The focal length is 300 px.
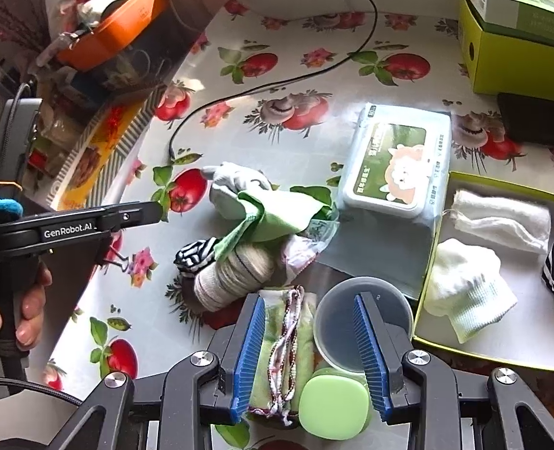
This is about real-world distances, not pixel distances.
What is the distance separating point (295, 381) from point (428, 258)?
14.2 centimetres

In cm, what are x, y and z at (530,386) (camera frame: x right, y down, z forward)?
(21.5, 14.3, 15.6)

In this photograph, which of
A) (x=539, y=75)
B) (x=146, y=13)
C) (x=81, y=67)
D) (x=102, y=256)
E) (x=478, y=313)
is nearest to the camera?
(x=478, y=313)

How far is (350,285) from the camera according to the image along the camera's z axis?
0.665ft

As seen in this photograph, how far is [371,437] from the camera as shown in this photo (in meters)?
0.197

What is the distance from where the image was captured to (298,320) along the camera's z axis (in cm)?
23.3

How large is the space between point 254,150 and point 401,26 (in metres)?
0.338

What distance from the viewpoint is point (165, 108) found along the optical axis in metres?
0.455

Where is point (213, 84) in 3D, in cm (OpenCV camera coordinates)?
(-11.6, -24.4, 47.1)

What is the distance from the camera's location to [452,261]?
0.208 m

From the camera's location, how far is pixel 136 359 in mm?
319

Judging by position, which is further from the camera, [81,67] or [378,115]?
[81,67]

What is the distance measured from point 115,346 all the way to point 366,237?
0.353 metres

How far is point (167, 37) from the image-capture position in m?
0.556

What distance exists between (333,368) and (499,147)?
287 mm

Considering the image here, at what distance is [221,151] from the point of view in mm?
396

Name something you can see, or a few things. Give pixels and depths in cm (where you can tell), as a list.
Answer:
- box (548, 61)
- wipes pack (397, 160): 22.0 cm
- shallow tray (534, 361)

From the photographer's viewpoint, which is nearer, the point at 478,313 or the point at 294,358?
the point at 478,313
